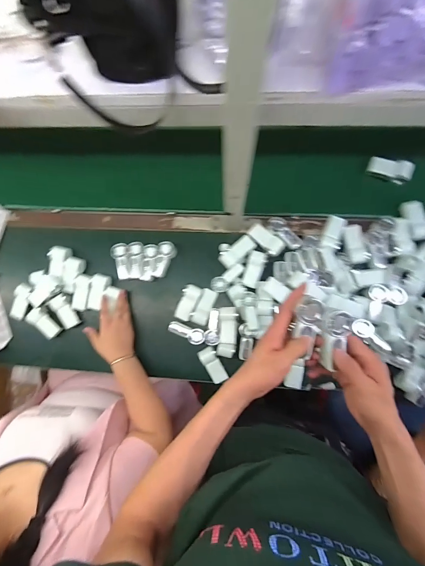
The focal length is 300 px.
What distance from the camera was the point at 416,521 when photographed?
368 millimetres

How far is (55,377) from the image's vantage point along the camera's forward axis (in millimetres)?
985

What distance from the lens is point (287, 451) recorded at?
472mm

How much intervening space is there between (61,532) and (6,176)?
1.482 metres

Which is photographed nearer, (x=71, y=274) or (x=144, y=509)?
(x=144, y=509)

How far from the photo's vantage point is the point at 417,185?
142.2cm

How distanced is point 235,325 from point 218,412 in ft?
1.107

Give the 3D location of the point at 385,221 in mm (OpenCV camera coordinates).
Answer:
(407, -140, 750)

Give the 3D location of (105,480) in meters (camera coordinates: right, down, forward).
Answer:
(-0.213, 0.391, 0.555)

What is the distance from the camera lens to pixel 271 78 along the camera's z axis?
372 mm

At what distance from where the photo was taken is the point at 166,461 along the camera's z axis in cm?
39.5

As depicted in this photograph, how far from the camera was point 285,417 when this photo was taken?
0.694 metres

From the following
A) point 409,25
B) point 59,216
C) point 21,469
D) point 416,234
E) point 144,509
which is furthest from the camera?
point 59,216

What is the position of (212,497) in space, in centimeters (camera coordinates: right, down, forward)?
(0.0, 27.9, 36.8)

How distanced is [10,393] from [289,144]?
5.306ft

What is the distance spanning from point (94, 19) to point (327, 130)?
0.737 metres

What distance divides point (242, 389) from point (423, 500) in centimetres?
26.2

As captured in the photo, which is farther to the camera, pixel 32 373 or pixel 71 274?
pixel 32 373

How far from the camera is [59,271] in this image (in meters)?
0.791

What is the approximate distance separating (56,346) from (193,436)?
1.845 ft

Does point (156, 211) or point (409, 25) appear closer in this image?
point (409, 25)

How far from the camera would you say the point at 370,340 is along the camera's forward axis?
0.708m

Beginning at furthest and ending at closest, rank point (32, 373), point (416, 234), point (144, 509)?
point (32, 373)
point (416, 234)
point (144, 509)
